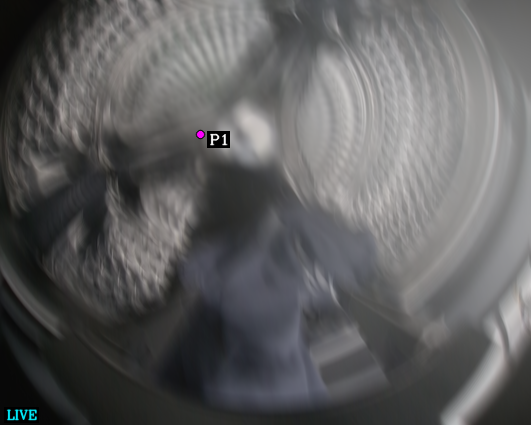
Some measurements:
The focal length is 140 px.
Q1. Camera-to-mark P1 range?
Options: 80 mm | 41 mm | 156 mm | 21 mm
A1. 156 mm

